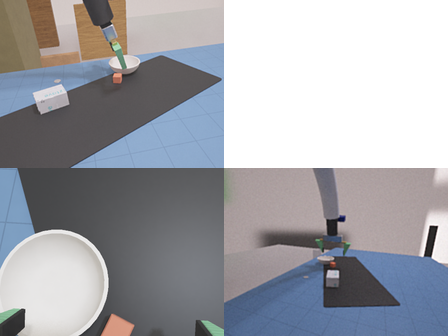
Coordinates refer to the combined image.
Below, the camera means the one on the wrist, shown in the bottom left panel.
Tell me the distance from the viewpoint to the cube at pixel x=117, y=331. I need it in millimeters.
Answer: The cube at pixel x=117, y=331 sits about 182 mm away.
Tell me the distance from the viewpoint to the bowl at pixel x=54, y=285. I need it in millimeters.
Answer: The bowl at pixel x=54, y=285 sits about 209 mm away.
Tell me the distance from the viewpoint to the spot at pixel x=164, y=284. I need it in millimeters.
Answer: The spot at pixel x=164, y=284 sits about 206 mm away.
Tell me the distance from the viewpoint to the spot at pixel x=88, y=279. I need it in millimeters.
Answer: The spot at pixel x=88, y=279 sits about 206 mm away.
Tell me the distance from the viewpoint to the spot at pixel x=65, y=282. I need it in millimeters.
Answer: The spot at pixel x=65, y=282 sits about 209 mm away.
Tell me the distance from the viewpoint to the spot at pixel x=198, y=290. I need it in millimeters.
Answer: The spot at pixel x=198, y=290 sits about 202 mm away.
